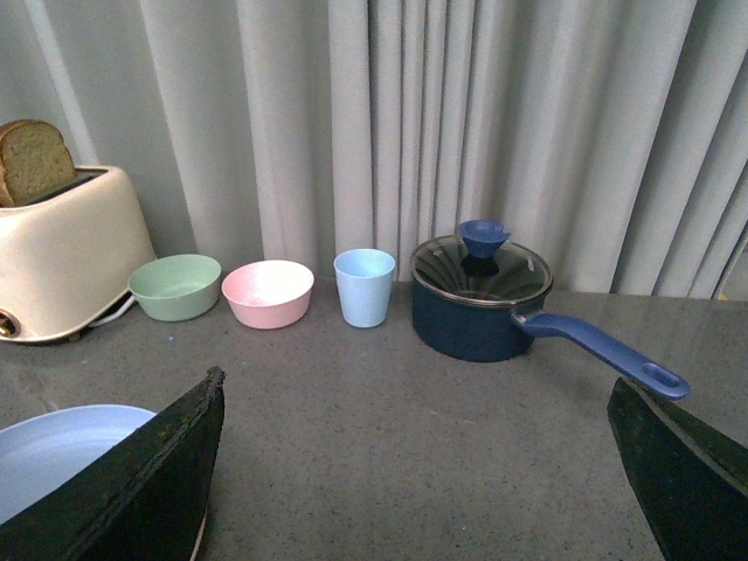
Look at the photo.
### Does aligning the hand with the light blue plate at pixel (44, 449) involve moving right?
Nope

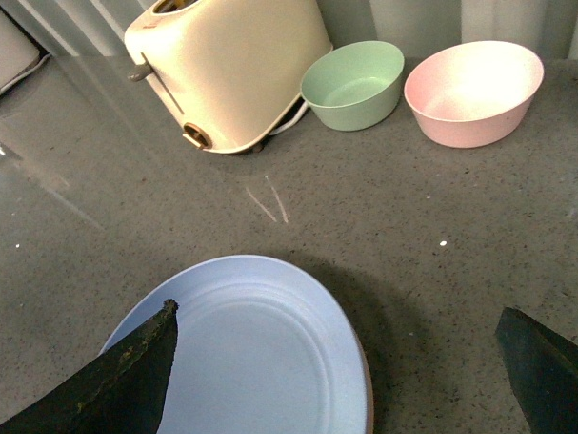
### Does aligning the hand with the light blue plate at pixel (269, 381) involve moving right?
Nope

